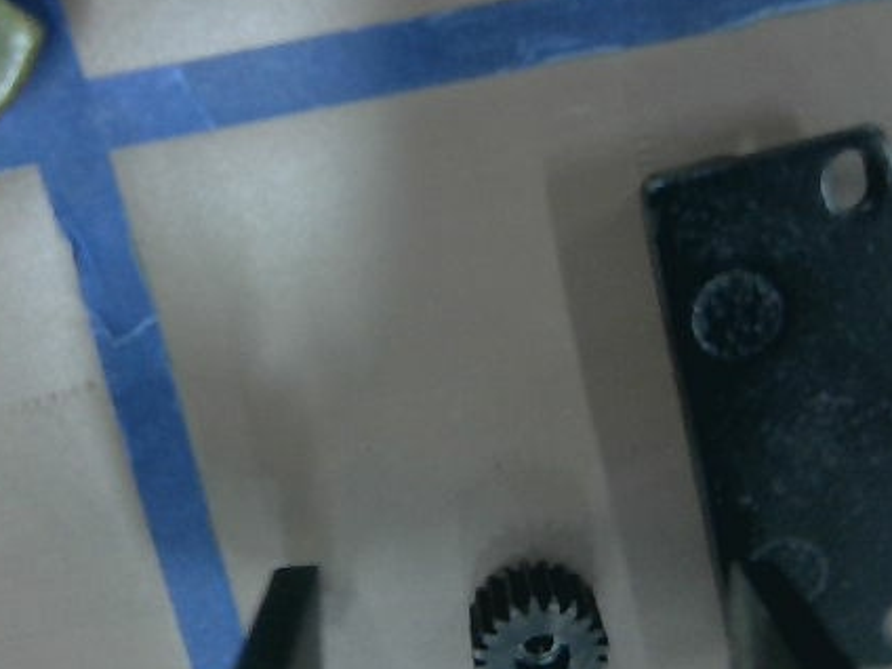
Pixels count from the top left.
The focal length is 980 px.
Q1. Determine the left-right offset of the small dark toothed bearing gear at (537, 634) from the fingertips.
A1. Maybe 0.2 cm right.

